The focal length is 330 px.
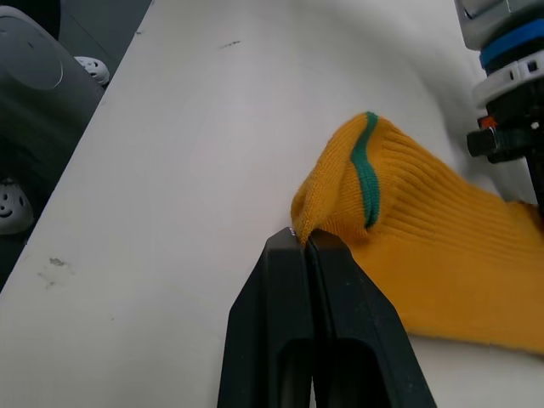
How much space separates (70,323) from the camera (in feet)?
0.295

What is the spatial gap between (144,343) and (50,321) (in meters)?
0.025

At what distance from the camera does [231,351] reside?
0.059 m

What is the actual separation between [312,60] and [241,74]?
4.8 centimetres

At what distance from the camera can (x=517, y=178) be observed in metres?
0.207

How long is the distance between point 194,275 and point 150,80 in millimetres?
86

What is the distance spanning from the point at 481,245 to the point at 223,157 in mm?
128

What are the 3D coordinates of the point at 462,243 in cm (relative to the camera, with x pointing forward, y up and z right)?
(15.1, -1.9, 8.9)

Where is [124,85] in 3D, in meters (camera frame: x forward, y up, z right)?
(0.132, 0.047, -0.059)

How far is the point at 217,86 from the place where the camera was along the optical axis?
0.491 feet

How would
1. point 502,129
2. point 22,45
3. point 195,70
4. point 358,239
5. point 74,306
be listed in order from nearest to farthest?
point 74,306 → point 358,239 → point 195,70 → point 502,129 → point 22,45

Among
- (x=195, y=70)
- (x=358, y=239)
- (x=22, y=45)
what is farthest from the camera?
(x=22, y=45)

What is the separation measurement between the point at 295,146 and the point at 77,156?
0.277ft

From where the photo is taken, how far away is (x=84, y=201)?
0.107 m

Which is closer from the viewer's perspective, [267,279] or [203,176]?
[267,279]

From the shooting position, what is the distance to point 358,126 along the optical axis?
114 mm

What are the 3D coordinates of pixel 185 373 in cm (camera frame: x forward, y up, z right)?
(9.2, -4.8, -2.4)

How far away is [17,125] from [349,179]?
0.276 meters

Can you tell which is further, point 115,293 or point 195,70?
point 195,70

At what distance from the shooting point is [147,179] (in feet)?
0.384

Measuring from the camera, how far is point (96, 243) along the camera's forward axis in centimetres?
10.2

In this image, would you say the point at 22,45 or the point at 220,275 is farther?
the point at 22,45

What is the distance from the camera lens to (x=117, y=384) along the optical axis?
0.086 meters
